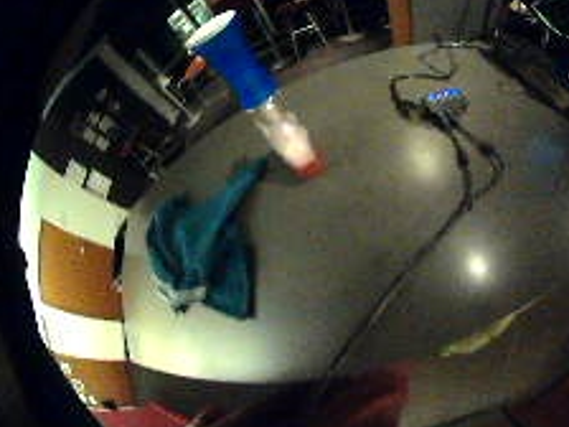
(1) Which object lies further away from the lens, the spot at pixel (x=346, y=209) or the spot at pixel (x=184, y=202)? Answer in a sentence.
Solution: Looking at the spot at pixel (x=346, y=209) and the spot at pixel (x=184, y=202), the one further back is the spot at pixel (x=184, y=202).
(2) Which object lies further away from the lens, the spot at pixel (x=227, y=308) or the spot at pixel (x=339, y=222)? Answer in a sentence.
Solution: Looking at the spot at pixel (x=227, y=308) and the spot at pixel (x=339, y=222), the one further back is the spot at pixel (x=227, y=308).
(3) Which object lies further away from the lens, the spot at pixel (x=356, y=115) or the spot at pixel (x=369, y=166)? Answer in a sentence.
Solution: Looking at the spot at pixel (x=356, y=115) and the spot at pixel (x=369, y=166), the one further back is the spot at pixel (x=356, y=115).
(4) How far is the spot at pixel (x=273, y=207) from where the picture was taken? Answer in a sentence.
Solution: The spot at pixel (x=273, y=207) lies at roughly 364 mm from the camera.
